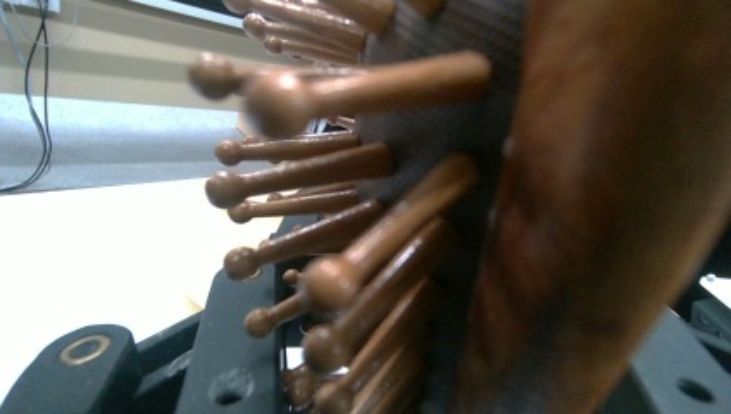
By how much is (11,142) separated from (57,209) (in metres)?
1.25

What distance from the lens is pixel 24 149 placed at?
1.26 m

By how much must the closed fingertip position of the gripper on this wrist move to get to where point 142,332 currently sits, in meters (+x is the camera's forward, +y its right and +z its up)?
(0.163, -0.175, -0.085)

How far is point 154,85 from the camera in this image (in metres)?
1.35

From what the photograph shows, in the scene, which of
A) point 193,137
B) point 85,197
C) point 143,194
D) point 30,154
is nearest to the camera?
point 85,197

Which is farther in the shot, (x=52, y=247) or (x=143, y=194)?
(x=143, y=194)

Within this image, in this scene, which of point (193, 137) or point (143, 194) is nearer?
point (143, 194)

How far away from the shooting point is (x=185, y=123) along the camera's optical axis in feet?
4.96

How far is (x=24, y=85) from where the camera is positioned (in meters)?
1.13

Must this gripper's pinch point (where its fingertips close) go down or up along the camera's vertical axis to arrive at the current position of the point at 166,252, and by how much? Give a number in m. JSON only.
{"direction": "down", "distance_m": 0.035}

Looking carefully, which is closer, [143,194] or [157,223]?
[157,223]

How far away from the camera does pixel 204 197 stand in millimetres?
445

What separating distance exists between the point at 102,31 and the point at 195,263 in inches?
48.34

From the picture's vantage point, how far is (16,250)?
29.6 centimetres

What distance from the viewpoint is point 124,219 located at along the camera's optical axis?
37.5cm

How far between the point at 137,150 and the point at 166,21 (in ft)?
1.68

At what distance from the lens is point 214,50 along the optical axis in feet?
4.65

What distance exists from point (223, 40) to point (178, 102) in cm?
29.4

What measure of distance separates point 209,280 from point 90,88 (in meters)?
1.27

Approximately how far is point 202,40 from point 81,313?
135.5 centimetres

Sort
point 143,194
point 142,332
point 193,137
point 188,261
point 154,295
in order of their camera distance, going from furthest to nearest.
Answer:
point 193,137
point 143,194
point 188,261
point 154,295
point 142,332

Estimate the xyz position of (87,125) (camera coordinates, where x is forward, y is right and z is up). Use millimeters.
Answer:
(1314, -986, 291)

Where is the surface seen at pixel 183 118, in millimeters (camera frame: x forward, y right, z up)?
(1493, -729, 357)

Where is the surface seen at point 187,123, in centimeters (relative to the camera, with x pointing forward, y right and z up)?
(151.6, -72.6, 34.1)

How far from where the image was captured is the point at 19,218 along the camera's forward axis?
0.34 m

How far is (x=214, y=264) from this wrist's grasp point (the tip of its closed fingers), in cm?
29.3
